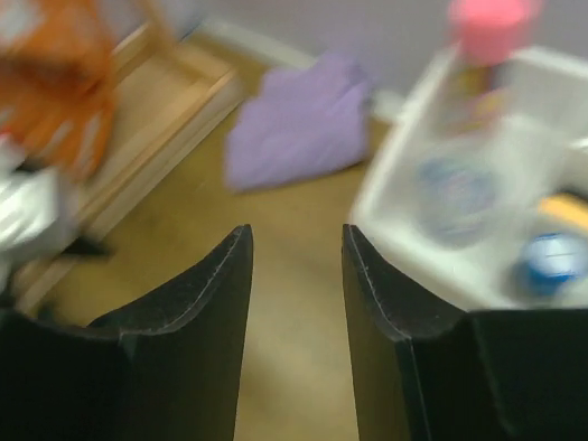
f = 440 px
To grasp the pink-capped glue bottle at pixel (491,29), the jaws have to slide right.
The camera depth at the pink-capped glue bottle at pixel (491,29) is 253 millimeters.
